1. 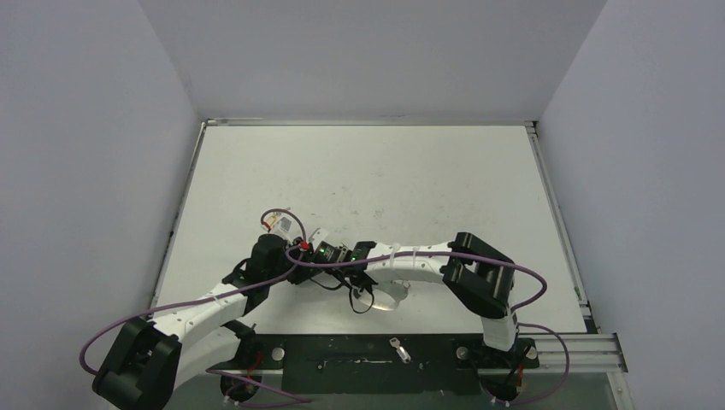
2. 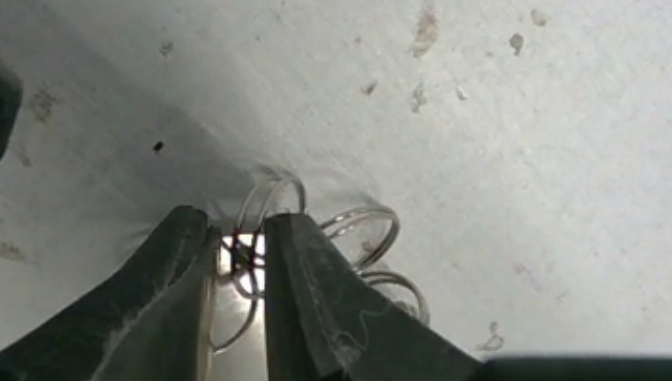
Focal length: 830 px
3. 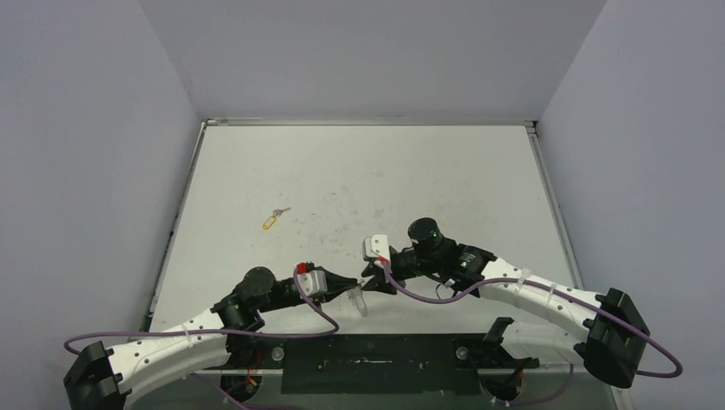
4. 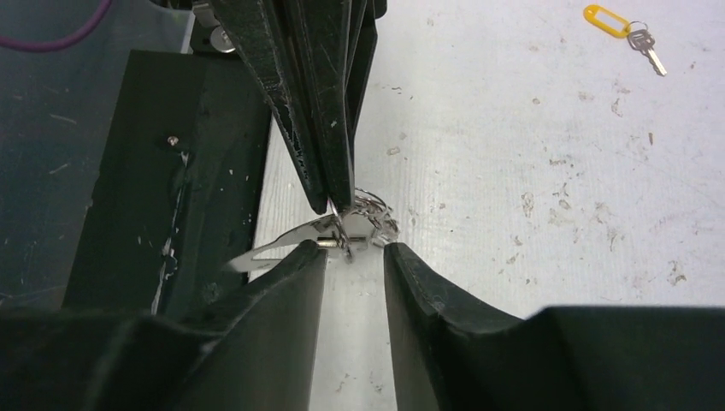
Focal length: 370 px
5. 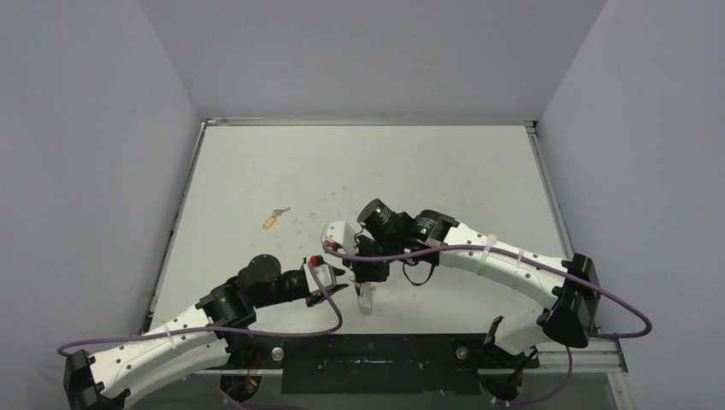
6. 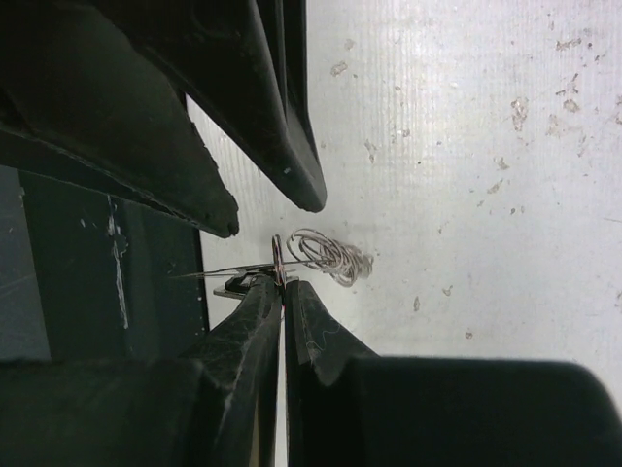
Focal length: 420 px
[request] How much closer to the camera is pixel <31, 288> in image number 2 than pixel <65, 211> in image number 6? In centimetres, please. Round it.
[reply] 16
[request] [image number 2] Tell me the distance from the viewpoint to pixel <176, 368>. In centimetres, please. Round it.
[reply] 9
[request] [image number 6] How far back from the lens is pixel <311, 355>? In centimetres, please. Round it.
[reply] 8
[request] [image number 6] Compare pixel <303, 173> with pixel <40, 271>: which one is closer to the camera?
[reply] pixel <303, 173>
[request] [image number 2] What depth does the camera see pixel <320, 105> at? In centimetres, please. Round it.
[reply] 15
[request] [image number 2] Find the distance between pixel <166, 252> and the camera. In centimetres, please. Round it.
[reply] 11
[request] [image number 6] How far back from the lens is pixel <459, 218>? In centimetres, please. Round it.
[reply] 30
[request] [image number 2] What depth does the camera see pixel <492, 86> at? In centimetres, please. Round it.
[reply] 17
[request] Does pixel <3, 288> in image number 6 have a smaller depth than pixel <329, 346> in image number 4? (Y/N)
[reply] N
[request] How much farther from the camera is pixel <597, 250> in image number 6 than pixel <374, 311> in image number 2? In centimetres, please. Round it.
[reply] 20
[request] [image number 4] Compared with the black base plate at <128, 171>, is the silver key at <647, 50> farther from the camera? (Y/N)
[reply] Y
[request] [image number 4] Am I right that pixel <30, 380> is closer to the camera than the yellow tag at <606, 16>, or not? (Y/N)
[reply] Y
